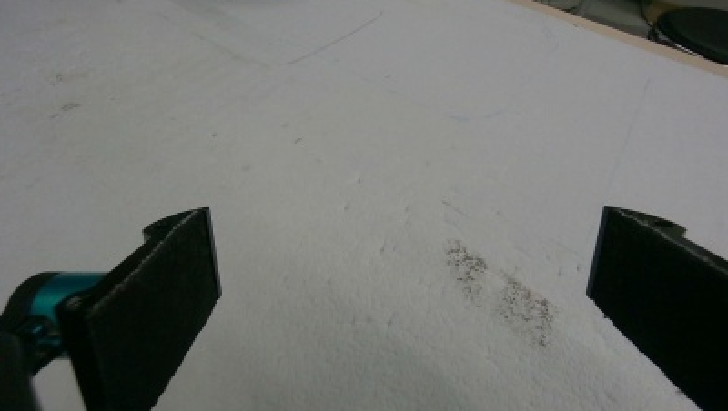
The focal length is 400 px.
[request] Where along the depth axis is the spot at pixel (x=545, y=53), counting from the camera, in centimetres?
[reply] It's about 30.7 cm away.
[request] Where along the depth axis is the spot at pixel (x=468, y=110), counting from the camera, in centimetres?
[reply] It's about 24.7 cm away.
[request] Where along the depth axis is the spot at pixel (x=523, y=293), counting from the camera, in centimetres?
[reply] It's about 16.3 cm away.
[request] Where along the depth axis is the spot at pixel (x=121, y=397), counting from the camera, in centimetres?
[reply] It's about 6.1 cm away.
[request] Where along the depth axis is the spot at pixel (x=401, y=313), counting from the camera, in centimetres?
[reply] It's about 15.2 cm away.
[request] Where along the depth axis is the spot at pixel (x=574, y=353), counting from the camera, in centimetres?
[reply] It's about 14.8 cm away.
